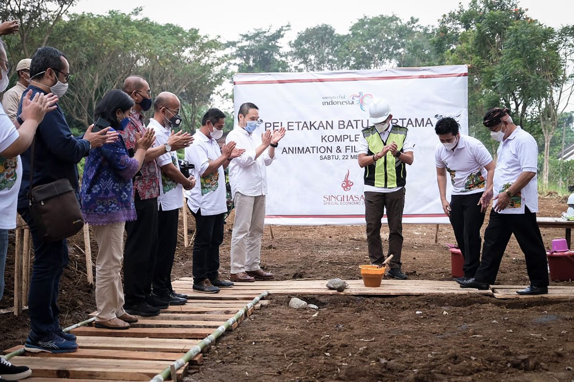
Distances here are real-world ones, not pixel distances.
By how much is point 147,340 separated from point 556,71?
1703 centimetres

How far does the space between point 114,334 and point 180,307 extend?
90cm

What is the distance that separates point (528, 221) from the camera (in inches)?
193

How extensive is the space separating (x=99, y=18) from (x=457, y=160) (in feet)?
66.5

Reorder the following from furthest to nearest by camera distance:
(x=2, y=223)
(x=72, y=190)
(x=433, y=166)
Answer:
(x=433, y=166)
(x=72, y=190)
(x=2, y=223)

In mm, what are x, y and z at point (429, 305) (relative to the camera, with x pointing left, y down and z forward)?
(-1212, 976, 4867)

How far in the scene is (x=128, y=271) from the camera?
4043mm

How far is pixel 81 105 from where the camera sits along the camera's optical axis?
2258cm

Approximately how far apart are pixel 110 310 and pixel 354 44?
4465cm

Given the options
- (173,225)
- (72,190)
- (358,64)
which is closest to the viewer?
(72,190)

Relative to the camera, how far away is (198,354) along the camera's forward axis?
336 centimetres

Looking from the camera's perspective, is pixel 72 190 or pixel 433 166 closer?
pixel 72 190

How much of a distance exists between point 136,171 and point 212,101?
29.5 m

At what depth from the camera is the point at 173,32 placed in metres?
29.3

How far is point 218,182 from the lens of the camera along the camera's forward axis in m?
5.21

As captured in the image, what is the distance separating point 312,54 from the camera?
50281 mm

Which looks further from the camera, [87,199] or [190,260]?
[190,260]

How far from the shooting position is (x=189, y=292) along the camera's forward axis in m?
5.31

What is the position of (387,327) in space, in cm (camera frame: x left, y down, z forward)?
(-72, 97, 409)

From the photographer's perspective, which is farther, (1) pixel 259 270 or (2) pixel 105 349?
(1) pixel 259 270

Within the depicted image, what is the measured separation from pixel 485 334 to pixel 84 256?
4707mm

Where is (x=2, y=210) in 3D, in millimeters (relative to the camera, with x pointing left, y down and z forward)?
(1317, 92, 2656)

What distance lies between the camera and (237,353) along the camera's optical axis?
3527 millimetres
